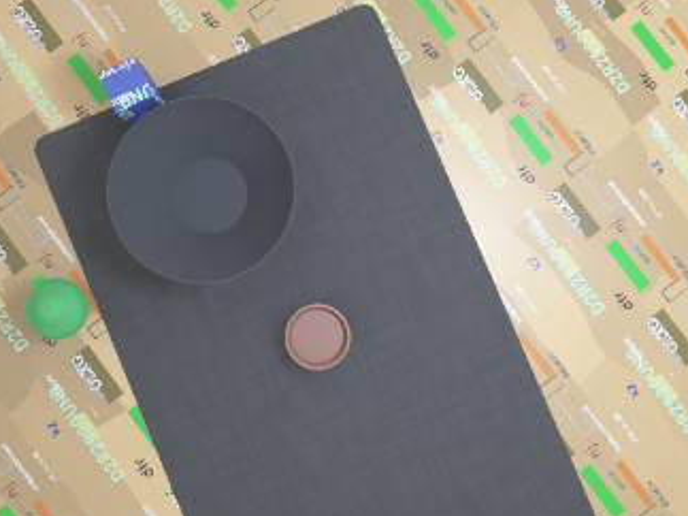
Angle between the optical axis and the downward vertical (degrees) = 2
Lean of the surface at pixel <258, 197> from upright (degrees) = 43
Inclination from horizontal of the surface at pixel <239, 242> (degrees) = 50
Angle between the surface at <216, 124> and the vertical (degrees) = 36
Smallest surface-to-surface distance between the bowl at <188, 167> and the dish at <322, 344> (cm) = 7.6
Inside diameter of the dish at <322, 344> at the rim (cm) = 6.0
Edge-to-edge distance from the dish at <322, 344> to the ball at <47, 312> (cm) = 19.5
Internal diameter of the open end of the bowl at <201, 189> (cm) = 17.6
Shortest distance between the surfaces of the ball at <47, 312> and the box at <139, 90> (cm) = 16.5
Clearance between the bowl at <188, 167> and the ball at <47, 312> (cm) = 7.5
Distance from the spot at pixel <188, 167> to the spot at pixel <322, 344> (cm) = 22.6
